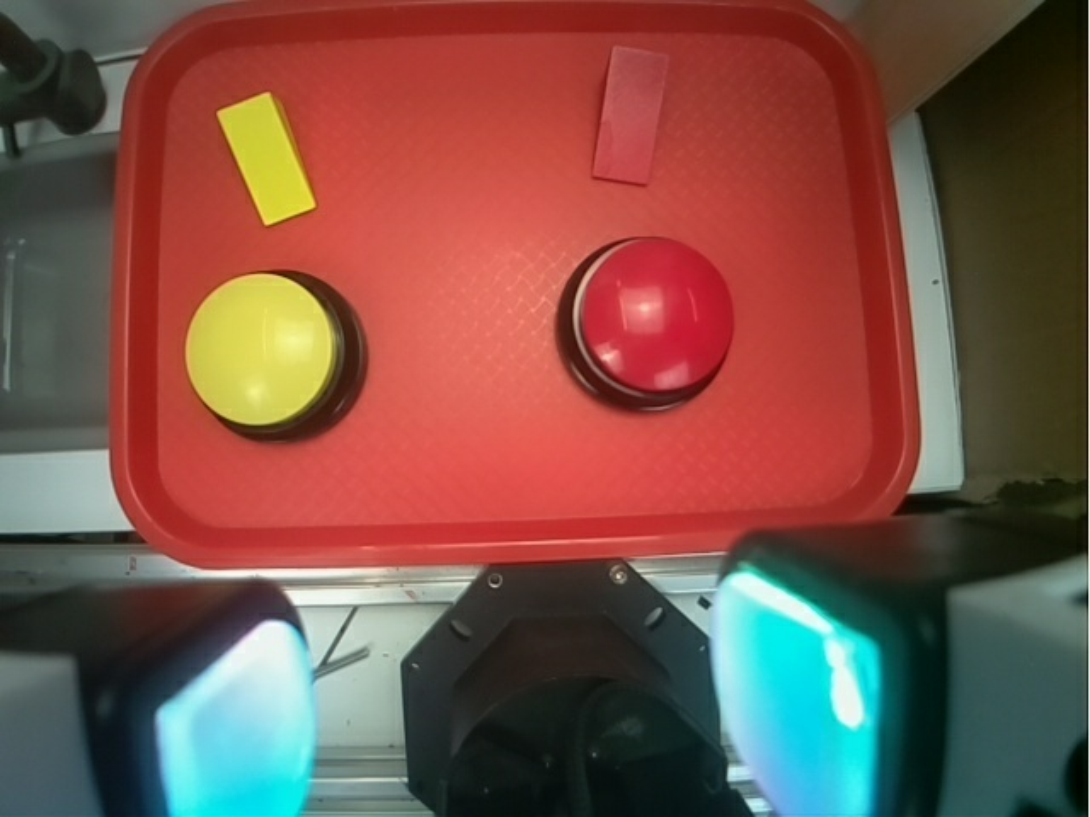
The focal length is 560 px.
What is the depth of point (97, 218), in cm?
31.1
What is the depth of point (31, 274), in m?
0.308
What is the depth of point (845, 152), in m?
0.304
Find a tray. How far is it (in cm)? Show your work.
Position in the image: (445, 118)
Endpoints: (114, 284), (902, 282)
Size in the image = sqrt((902 - 114)^2 + (284 - 282)^2) = 788 px
True size: about 41.9 cm
Distance from the camera = focal length * true size / size in the image = 560 * 41.9 / 788 = 29.8 cm
